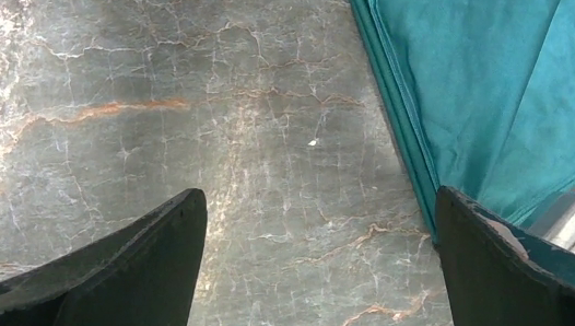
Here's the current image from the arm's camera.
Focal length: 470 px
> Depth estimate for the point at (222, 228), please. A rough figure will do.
29 cm
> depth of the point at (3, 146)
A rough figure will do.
24 cm
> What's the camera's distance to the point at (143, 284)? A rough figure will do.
10 cm
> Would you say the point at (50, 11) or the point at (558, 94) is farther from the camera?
The point at (558, 94)
